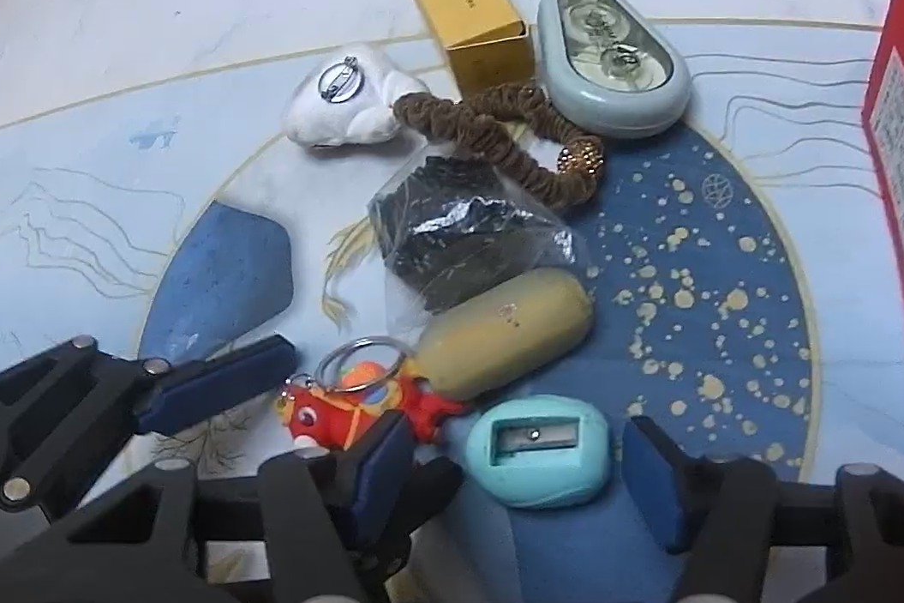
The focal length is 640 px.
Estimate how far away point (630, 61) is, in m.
0.22
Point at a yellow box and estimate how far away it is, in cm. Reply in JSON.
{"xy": [469, 9], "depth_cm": 22.8}
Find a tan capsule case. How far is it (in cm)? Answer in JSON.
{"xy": [505, 332], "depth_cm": 18.0}
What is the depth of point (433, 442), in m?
0.18
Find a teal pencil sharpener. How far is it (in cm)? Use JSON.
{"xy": [540, 461], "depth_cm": 16.3}
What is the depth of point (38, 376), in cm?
14.7
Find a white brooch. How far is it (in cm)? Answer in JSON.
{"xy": [351, 105], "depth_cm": 23.1}
